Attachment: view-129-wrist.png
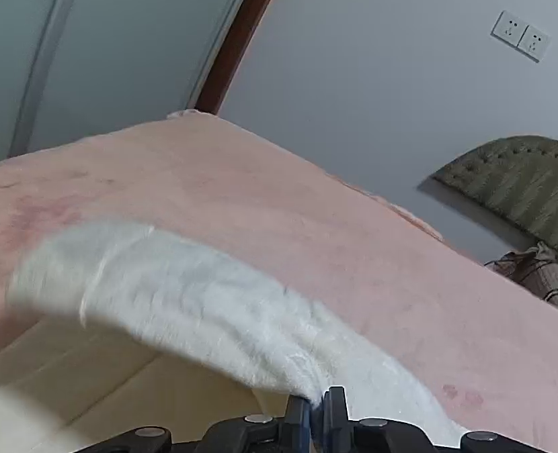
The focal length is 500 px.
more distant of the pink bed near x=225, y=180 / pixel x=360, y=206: Pixel x=360, y=206.
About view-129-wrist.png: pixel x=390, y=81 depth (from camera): 151.7cm.
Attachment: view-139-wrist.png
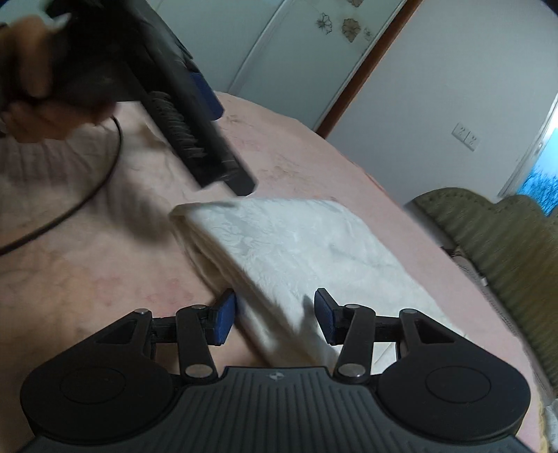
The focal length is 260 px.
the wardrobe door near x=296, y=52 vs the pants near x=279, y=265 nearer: The pants.
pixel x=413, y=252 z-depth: 50.2cm.
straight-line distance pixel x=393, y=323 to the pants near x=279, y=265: 8.6cm.
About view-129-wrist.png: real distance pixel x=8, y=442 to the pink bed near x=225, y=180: 42.4cm.
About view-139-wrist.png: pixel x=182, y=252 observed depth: 18.5cm.
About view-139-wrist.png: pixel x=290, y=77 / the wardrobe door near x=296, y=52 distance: 14.9cm.
